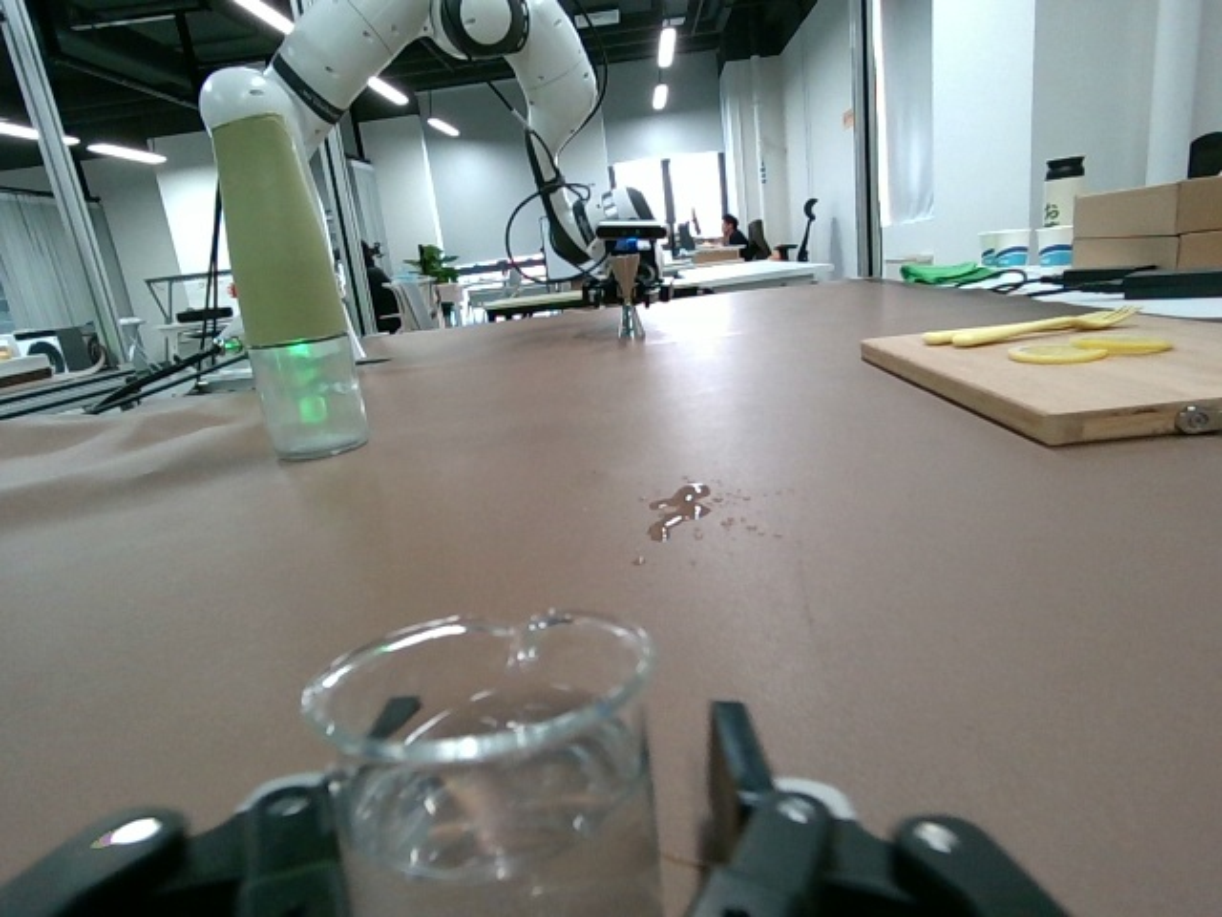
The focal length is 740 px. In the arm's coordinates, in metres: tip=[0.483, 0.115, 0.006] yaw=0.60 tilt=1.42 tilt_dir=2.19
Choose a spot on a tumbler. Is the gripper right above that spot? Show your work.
Tumbler: pixel (485, 755)
Where the gripper would land: (567, 730)
Error right in the image ≈ -0.014 m
Error up in the image ≈ -0.015 m
Image right, in the arm's axes = (cos(yaw), sin(yaw)) = (cos(0.60), sin(0.60)) = (0.825, 0.565)
Image up, in the arm's axes = (-sin(yaw), cos(yaw)) = (-0.565, 0.825)
Move = error right × image right + error up × image up = -0.014 × (0.825, 0.565) + (-0.015) × (-0.565, 0.825) = (-0.003, -0.020) m
Goal = tip + move = (0.483, 0.115) + (-0.003, -0.020) = (0.480, 0.095) m
Length of the move = √((-0.003)² + (-0.020)²) = 0.02022 m
Lined up (within 0.02 m)? 0.02022 ≥ 0.02, so no
